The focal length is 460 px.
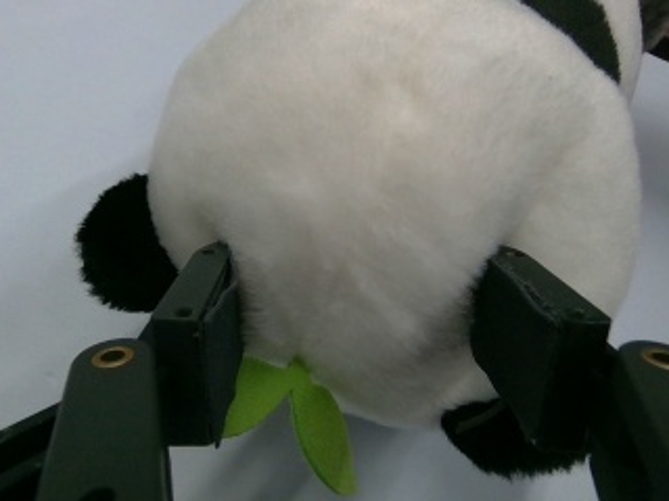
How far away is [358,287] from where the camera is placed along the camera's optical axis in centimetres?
8.8

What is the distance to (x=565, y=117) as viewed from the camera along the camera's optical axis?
87 millimetres

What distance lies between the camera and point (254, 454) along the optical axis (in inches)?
5.33

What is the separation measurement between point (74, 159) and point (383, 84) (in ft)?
0.526

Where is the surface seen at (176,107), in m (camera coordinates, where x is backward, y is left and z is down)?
(-0.097, 0.034, -0.031)

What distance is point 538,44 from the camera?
85 mm

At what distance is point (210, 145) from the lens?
91 mm

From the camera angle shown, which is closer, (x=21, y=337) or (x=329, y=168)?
(x=329, y=168)

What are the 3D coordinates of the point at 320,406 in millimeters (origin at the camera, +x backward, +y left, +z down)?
(-99, 3, 34)

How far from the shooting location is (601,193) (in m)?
0.093

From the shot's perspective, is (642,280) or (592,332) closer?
(592,332)

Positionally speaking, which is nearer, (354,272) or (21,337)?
(354,272)

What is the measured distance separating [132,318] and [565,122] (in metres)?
0.141

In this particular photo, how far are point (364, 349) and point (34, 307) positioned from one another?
0.396 feet

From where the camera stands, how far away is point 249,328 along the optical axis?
0.096 m

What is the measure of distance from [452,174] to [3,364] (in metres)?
0.142

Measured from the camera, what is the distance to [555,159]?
90mm

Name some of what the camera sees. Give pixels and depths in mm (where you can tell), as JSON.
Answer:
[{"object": "green felt leaf", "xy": [312, 418]}, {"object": "white fur", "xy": [377, 157], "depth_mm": 85}]
